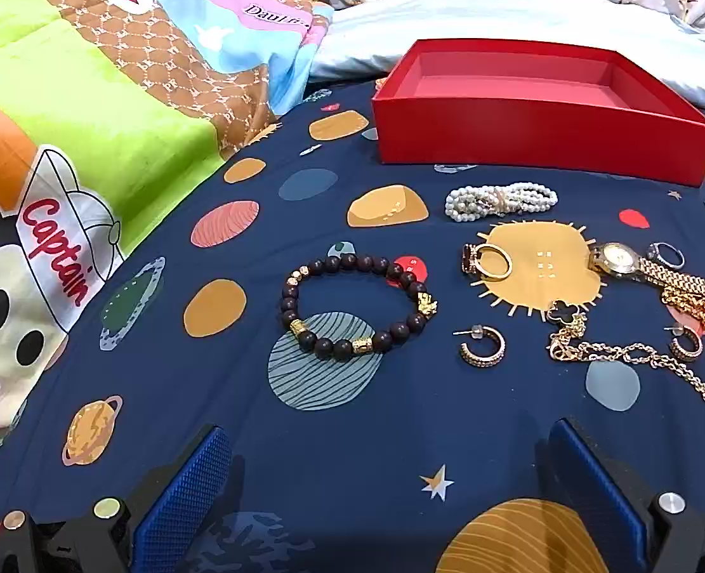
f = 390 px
Between the red box at (x=537, y=132) and point (x=607, y=563), what's the distance? Answer in a sentence.
The red box at (x=537, y=132) and point (x=607, y=563) sit about 22.9 cm from each other.
At what distance from the camera does the red box at (x=537, y=132) appear? Answer in a sentence.
In this image, the depth of the red box at (x=537, y=132) is roughly 21.1 cm.
Report the depth value at point (x=167, y=266). Answer in a sentence.
The range from the camera to point (x=167, y=266) is 22.7 cm.
So how far away from us is point (x=673, y=245) in this picture? Answer in a sentence.
The depth of point (x=673, y=245) is 16.1 cm.
How far is point (x=167, y=266) from point (x=541, y=368)? Answer in a sentence.
The real-world distance between point (x=167, y=266) and point (x=541, y=368) is approximately 21.5 cm.
how far away is point (x=568, y=485) from the camera in this shot
Answer in a sentence.
Judging by eye, point (x=568, y=485) is 8.8 cm from the camera.
Would you say point (x=541, y=368) lies more than 5 cm from where the camera is? Yes or no?
yes
